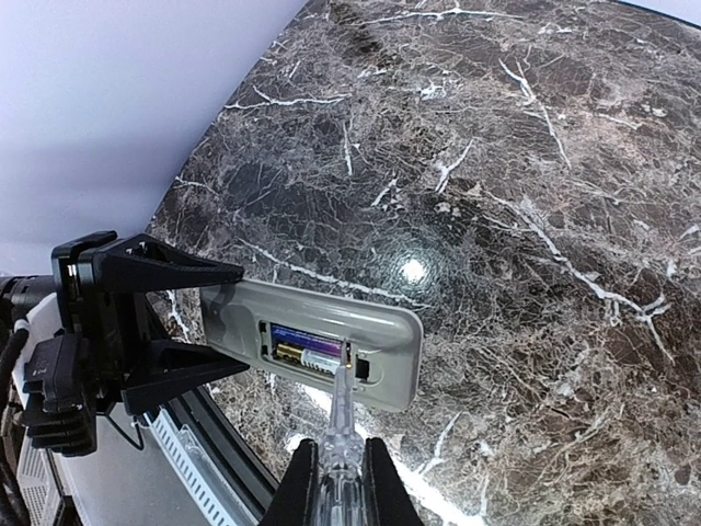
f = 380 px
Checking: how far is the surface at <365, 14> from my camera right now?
0.526 m

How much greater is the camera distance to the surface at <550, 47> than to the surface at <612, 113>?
0.055 m

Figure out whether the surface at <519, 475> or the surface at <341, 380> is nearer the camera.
the surface at <341, 380>

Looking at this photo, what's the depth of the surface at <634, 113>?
0.275 m

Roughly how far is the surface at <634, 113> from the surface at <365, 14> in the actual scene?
0.442 m

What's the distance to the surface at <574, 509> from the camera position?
0.213 m

